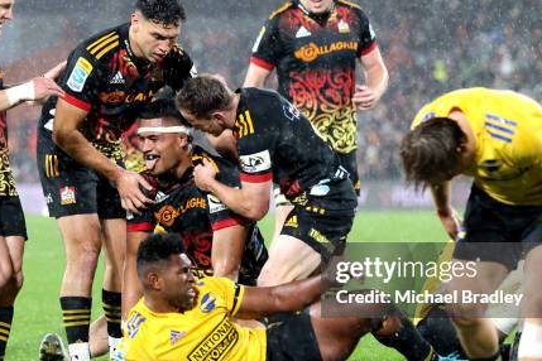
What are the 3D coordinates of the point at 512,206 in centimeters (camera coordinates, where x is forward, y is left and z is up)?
(1046, -105, -11)

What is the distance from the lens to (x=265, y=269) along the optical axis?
499 inches

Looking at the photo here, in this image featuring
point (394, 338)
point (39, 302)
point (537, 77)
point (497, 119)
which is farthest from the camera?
point (537, 77)

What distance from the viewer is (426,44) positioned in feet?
170

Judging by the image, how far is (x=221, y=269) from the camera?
519 inches

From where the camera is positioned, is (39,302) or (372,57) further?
(39,302)

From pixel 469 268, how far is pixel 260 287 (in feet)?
5.17

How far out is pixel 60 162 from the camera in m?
14.4

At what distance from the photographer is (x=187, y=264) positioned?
10964mm

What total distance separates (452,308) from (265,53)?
30.6 feet

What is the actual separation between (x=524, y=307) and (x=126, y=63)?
4852 millimetres

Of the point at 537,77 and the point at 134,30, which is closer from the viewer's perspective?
the point at 134,30

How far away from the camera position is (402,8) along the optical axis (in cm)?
5242

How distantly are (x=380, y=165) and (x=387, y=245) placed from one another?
36.7 metres

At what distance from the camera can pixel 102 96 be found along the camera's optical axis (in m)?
14.2

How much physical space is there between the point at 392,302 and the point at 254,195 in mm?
1187

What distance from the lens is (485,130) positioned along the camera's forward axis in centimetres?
959

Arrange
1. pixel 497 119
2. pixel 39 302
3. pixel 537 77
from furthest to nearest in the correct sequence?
pixel 537 77 > pixel 39 302 > pixel 497 119

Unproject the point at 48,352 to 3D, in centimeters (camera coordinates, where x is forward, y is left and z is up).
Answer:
(1432, 133, -103)

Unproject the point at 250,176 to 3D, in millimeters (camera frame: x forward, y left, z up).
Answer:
(12492, 105, 23)

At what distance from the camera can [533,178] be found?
32.9 ft

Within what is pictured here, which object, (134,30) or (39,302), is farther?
(39,302)

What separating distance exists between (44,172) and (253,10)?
40.8 m
